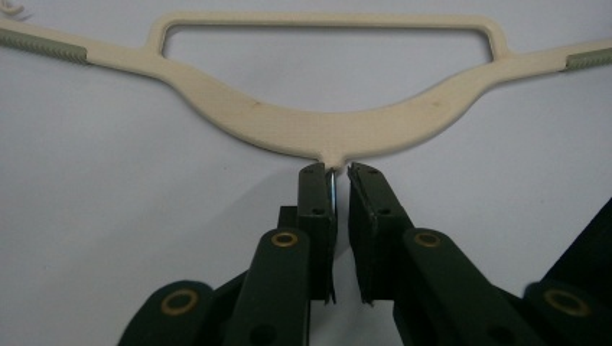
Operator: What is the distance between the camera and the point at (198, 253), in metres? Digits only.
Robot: 0.105
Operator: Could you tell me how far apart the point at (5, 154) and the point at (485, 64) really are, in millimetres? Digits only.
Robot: 197
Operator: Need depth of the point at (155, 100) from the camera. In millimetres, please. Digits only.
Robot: 127
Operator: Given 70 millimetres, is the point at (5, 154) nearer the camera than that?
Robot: Nope.
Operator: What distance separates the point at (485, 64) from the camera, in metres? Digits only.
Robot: 0.137
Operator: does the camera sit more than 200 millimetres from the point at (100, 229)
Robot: Nope.
